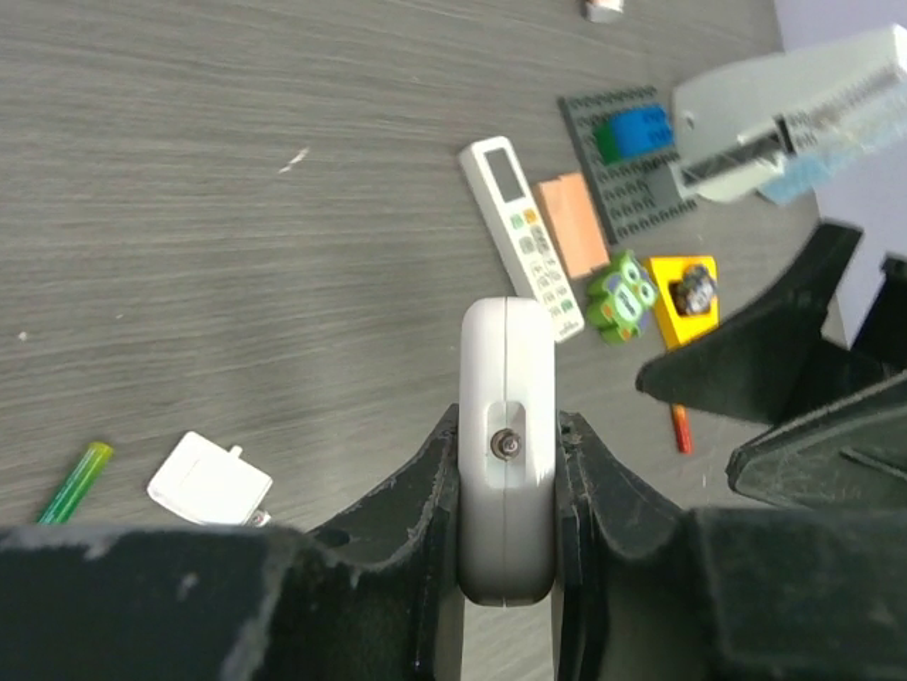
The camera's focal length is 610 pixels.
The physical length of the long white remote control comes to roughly 0.15 m.
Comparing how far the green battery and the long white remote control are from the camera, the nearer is the green battery.
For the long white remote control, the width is 0.04 m.
